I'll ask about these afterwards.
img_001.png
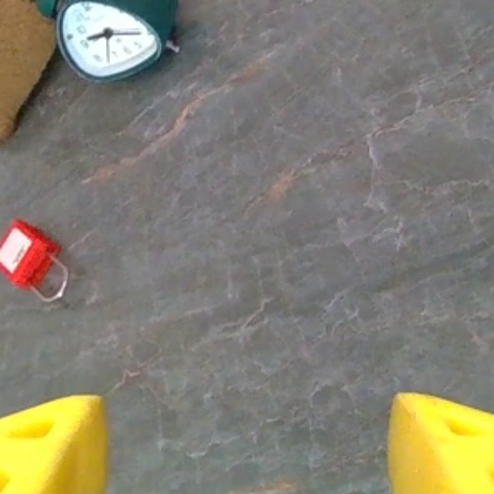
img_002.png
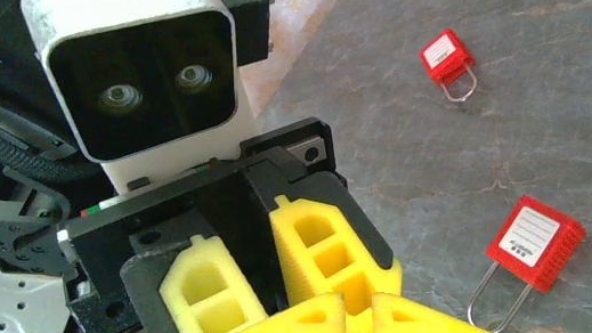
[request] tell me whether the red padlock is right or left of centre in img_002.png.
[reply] right
